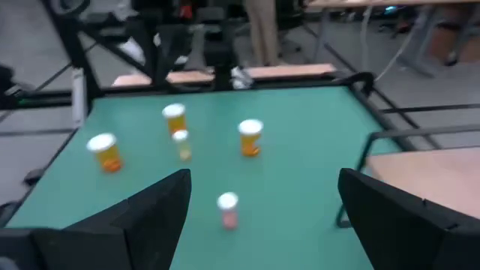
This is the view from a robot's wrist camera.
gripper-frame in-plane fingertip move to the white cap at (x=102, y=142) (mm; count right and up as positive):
-269, -112
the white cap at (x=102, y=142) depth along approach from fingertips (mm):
319
